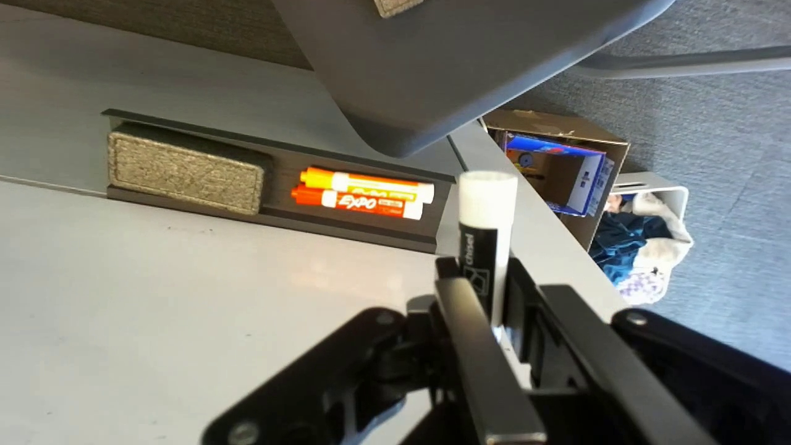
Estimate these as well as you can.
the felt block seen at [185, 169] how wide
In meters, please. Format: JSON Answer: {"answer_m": 0.058}
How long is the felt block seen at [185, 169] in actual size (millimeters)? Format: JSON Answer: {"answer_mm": 131}
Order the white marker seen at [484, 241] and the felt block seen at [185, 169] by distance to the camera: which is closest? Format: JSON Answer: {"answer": "white marker"}
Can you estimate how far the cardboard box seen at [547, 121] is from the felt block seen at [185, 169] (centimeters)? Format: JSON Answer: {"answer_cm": 103.9}
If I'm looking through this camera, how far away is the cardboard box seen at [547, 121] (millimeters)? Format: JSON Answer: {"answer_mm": 1218}
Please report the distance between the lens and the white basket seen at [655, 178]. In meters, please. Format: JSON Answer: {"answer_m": 1.389}
